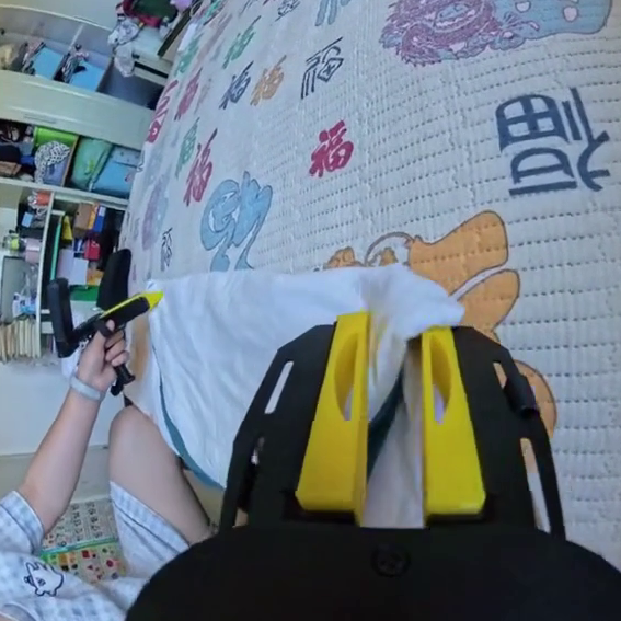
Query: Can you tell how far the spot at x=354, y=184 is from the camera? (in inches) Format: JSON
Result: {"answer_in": 7.7}
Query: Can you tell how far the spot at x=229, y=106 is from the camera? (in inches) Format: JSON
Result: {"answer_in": 14.2}
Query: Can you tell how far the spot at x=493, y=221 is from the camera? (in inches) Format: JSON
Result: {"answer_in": 5.1}
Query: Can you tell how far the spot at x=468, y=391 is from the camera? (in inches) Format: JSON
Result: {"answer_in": 2.9}
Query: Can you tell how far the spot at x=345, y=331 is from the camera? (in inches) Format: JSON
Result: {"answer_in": 4.1}
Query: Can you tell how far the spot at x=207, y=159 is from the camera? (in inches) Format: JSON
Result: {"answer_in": 15.3}
